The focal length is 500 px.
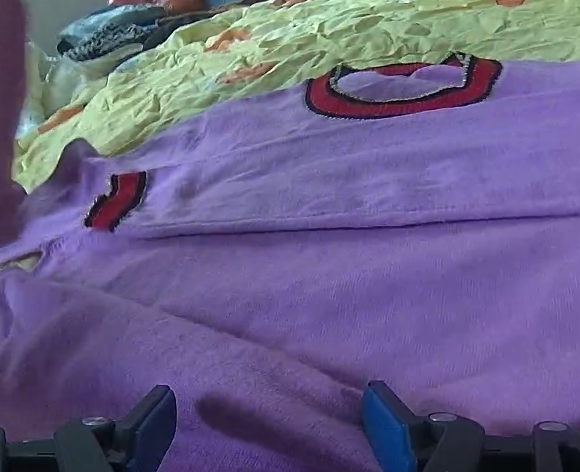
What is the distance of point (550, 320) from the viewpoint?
0.549ft

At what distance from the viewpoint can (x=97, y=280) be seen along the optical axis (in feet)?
0.957

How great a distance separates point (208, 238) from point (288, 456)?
0.162 m

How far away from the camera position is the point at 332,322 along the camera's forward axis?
0.203 metres

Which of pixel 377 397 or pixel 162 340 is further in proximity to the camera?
pixel 162 340

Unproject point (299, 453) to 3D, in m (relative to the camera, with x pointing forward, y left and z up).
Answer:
(0.154, -0.003, -0.071)

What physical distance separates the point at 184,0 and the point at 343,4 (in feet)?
3.077

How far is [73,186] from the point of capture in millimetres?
387

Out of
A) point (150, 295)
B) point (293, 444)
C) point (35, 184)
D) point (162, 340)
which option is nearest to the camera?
point (293, 444)

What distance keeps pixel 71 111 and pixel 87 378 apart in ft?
1.958

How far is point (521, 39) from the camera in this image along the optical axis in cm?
43.2

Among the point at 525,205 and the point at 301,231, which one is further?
the point at 301,231

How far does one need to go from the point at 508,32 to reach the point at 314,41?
229mm

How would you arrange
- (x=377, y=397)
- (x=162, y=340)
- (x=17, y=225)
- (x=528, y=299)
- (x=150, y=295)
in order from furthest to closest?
(x=17, y=225) → (x=150, y=295) → (x=162, y=340) → (x=528, y=299) → (x=377, y=397)

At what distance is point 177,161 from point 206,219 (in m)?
0.125

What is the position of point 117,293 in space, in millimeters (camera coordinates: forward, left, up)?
(274, 98, -31)

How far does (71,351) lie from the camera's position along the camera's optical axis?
223mm

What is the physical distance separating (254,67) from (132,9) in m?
0.945

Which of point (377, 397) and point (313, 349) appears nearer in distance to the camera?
point (377, 397)

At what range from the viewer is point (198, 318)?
23.2cm

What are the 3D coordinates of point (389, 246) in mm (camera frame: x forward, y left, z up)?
(235, -47, -4)

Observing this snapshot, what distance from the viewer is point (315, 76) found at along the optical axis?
1.561 feet

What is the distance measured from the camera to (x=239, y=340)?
200 mm
